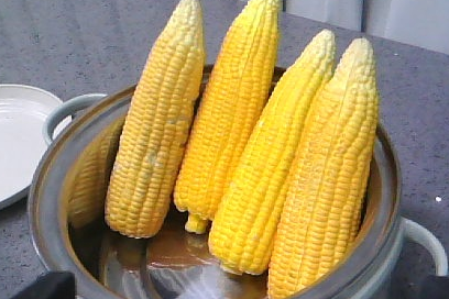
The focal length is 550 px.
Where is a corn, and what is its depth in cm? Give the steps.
Position in the image: (161, 111)
Edge pixels: (130, 107), (190, 122)
Apparent size = sqrt((190 - 130)^2 + (122 - 107)^2) = 62 px
Physical size ≈ 4.4 cm
Depth = focal length * physical size / apparent size = 550 * 4.4 / 62 = 39.0 cm
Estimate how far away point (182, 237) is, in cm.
42.2
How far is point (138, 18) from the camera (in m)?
0.783
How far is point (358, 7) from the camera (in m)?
0.699
